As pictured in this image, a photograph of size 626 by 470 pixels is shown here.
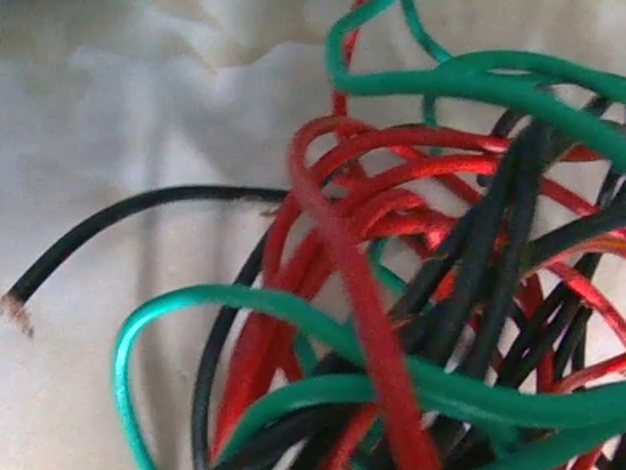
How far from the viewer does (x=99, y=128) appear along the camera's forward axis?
0.127 meters

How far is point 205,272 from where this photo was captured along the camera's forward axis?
127 millimetres

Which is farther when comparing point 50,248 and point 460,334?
point 50,248

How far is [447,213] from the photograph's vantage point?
15.1 centimetres

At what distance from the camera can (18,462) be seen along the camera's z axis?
0.345 feet

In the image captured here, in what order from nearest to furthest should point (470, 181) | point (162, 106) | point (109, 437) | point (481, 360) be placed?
point (481, 360) → point (109, 437) → point (162, 106) → point (470, 181)

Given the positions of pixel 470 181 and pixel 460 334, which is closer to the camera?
pixel 460 334

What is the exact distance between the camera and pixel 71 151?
0.406 feet

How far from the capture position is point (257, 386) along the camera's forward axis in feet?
0.287

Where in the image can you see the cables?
(467, 370)

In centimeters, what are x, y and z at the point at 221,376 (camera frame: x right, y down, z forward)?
(-1.8, 2.8, 12.2)

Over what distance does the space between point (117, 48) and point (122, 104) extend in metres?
0.012

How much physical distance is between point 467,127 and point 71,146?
0.313 feet

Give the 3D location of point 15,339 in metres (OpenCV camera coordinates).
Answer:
(-0.054, 0.019, 0.111)

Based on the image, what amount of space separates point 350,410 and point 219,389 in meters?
0.056

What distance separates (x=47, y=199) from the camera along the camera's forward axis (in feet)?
0.392

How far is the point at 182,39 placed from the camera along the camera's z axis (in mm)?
139

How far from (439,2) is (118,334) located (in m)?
0.119
